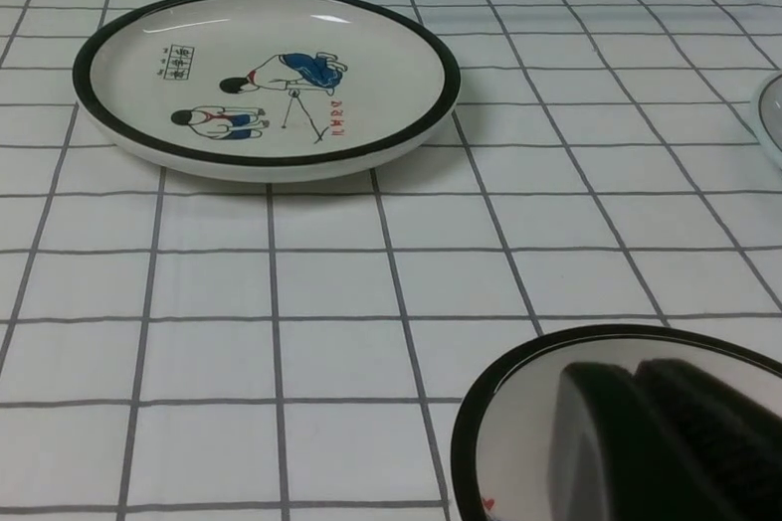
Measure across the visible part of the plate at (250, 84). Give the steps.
Real size ≈ 18.0 cm
Edge pixels: (75, 86), (459, 86)
Apparent size = 459 - 75 = 384 px
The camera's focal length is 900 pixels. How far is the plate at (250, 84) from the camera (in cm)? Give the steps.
Depth = focal length * real size / apparent size = 900 * 18.0 / 384 = 42.2 cm
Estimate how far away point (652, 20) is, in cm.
54.5
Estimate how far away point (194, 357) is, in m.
0.310
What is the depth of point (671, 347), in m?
0.246
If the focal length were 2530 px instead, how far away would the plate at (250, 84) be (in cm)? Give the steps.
Depth = focal length * real size / apparent size = 2530 * 18.0 / 384 = 118.6 cm
